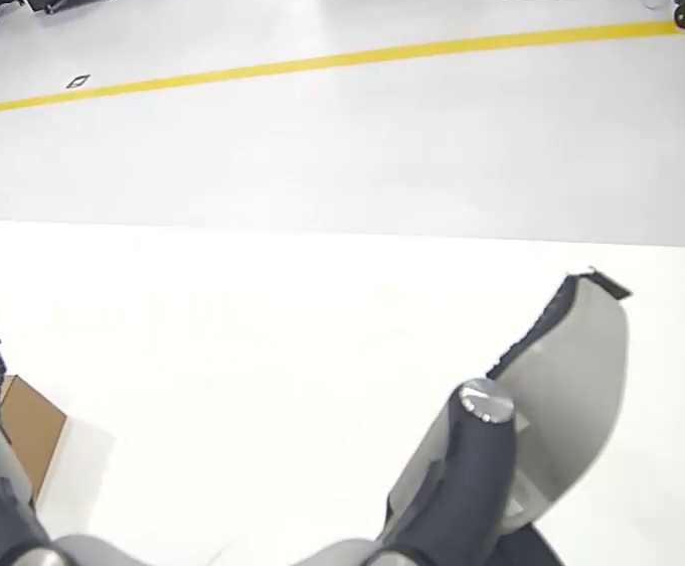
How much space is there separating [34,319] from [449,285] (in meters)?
0.427

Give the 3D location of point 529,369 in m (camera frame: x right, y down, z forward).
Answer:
(0.031, 0.014, 0.089)

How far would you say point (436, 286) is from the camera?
16.59 inches

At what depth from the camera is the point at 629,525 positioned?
0.993 feet

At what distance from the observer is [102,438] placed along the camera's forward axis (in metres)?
0.383

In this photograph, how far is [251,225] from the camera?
1.370m

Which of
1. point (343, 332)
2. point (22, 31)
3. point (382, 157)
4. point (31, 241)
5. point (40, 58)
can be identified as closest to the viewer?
point (343, 332)

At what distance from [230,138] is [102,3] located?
2080 millimetres

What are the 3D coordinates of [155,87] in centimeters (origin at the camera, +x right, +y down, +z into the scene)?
(-82.1, -87.0, 196.3)

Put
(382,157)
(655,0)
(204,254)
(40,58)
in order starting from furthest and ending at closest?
(40,58) → (655,0) → (382,157) → (204,254)

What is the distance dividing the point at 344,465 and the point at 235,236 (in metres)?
0.260

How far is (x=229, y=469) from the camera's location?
0.355 m

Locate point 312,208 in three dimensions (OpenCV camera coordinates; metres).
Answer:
(-0.091, -0.214, 1.382)

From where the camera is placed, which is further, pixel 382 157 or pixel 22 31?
pixel 22 31

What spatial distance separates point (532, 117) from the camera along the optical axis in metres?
1.491

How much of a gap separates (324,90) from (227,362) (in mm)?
1558

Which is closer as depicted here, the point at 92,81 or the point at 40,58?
the point at 92,81

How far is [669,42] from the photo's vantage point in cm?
160.3

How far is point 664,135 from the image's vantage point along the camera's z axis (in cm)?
135.5

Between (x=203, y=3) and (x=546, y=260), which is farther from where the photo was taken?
(x=203, y=3)

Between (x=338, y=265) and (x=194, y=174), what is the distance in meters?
1.251

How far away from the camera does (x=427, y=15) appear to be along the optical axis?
198.6cm

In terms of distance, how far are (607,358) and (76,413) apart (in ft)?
1.428
